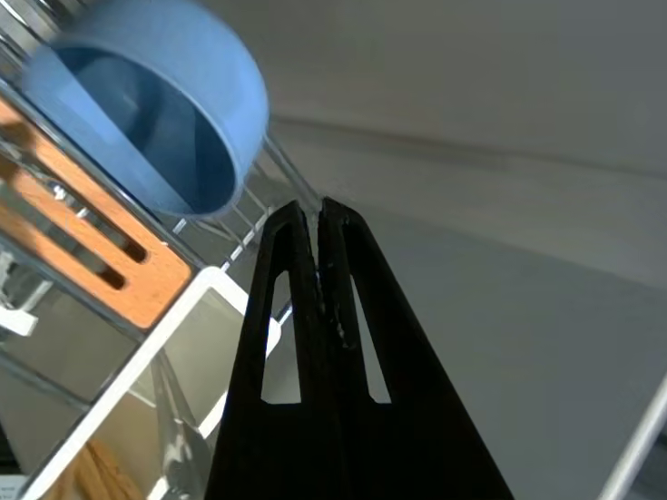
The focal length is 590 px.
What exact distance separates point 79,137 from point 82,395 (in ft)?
0.47

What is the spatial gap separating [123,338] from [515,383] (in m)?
0.20

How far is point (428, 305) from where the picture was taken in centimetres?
35.2

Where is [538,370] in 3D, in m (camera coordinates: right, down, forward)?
(0.095, 0.057, 0.289)

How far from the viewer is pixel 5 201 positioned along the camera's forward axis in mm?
261

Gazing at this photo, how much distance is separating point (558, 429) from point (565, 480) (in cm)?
2.2

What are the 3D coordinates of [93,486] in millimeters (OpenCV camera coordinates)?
(-135, 133, 318)

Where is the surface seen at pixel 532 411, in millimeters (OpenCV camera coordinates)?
(89, 73, 279)

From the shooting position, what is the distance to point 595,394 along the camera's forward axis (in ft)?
0.88

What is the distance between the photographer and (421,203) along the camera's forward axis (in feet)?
1.72

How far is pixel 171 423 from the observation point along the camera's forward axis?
0.36 m

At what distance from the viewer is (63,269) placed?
278 mm

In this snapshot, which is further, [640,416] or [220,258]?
[220,258]

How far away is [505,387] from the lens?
29.3 centimetres

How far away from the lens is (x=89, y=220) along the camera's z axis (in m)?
0.29

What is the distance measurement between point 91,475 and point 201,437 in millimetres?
74

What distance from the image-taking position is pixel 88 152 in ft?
0.96

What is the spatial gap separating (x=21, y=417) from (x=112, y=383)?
74 mm

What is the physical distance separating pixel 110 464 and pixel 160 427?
0.120 feet

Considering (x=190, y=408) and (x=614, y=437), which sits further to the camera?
(x=190, y=408)

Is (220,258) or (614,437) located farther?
(220,258)
